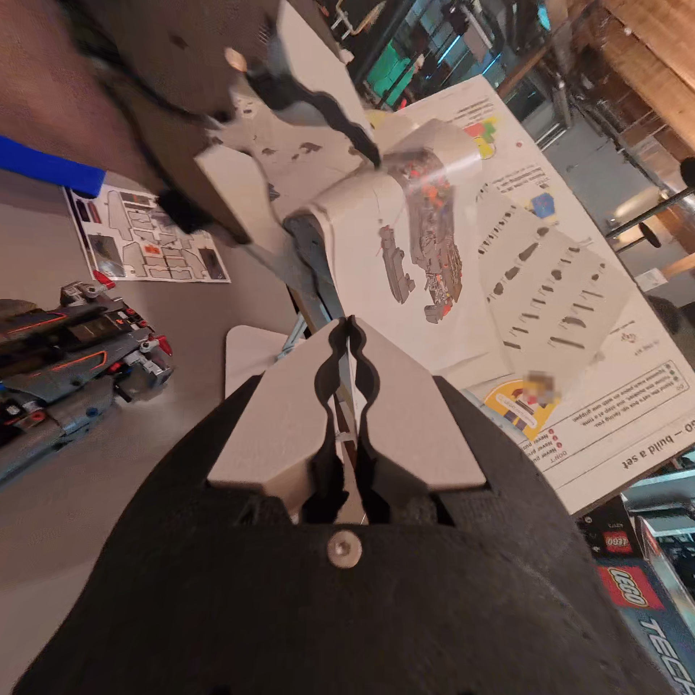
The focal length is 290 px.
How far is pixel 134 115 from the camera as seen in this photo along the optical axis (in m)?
0.106

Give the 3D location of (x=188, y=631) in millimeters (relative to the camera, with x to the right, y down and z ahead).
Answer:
(-22, 40, 41)

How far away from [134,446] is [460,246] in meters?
0.340

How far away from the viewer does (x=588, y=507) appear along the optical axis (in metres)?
0.247

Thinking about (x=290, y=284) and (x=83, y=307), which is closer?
(x=290, y=284)

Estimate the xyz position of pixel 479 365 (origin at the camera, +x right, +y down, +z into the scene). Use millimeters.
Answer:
(112, 15, 248)

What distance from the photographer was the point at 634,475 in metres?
0.252

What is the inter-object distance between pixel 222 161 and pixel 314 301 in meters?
0.123

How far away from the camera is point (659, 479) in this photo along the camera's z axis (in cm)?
92.4

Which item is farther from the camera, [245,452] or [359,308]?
[359,308]

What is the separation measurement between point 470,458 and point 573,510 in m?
0.261

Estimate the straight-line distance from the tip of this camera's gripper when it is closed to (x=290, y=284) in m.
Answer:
0.057

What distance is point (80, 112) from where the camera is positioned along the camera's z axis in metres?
0.121

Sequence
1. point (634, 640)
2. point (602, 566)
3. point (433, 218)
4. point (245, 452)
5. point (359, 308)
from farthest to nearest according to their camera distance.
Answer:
1. point (602, 566)
2. point (433, 218)
3. point (359, 308)
4. point (245, 452)
5. point (634, 640)

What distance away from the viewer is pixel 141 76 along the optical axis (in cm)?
10.3

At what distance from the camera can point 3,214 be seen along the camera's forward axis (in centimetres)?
29.2

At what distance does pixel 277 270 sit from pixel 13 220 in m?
0.331

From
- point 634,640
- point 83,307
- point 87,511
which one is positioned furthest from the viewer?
point 83,307

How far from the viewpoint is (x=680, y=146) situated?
455.5cm

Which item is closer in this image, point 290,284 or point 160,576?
point 160,576

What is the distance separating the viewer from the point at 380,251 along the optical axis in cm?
17.8

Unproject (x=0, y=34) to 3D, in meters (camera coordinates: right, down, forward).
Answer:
(-0.120, -0.108, 0.101)

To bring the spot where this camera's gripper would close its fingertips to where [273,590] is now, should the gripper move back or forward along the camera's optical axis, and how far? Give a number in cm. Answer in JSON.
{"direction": "back", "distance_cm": 10.8}

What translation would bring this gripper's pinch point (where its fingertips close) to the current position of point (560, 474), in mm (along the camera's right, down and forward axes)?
(182, 124, 98)

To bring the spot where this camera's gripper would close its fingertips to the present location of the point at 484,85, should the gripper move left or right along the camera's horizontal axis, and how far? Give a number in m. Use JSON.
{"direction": "right", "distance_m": 0.149}

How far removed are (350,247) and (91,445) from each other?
284 millimetres

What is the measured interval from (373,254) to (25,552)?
32.1 cm
